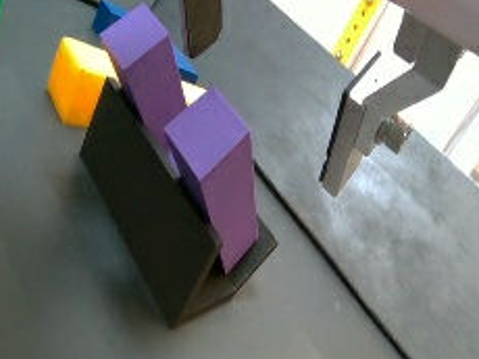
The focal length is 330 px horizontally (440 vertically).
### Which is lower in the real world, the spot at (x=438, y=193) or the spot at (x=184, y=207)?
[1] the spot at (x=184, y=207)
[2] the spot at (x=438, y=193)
[1]

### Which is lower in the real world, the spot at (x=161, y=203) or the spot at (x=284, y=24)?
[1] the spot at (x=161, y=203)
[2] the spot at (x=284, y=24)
[1]

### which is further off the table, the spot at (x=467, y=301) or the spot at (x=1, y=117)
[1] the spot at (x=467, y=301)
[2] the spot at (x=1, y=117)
[1]

